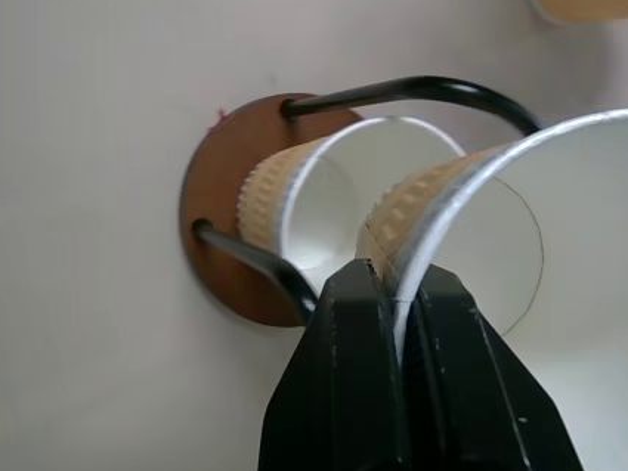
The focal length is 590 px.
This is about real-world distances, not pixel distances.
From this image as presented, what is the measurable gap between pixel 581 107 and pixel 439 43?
108mm

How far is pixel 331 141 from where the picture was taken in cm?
21.4

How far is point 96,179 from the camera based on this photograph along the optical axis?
23.9 cm

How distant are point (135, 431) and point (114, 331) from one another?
0.157 ft

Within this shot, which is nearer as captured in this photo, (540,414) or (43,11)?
(540,414)

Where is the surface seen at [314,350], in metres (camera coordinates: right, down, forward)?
(0.000, 0.014, 0.071)

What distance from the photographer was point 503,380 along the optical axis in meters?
0.066

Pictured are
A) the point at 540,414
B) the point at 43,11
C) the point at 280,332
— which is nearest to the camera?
the point at 540,414

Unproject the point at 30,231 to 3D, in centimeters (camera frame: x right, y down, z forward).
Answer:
(-11.3, -0.2, 23.3)

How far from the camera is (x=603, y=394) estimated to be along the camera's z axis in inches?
4.96

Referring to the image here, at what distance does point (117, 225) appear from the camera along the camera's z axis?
0.245 m

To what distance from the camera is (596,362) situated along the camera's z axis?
0.131 meters

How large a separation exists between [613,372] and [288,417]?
3.63 inches

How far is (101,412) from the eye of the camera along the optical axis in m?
0.255

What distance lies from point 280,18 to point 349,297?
0.210m

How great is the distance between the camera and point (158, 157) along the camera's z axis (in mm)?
247

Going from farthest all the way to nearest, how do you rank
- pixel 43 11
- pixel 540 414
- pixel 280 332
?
1. pixel 280 332
2. pixel 43 11
3. pixel 540 414

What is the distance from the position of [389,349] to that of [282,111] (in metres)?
0.200

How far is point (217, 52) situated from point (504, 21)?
162 mm

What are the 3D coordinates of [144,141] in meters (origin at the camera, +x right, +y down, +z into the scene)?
(-0.071, -0.040, 0.243)

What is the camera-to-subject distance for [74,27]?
22.6 centimetres

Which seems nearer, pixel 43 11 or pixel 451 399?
pixel 451 399

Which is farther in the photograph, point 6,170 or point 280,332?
point 280,332
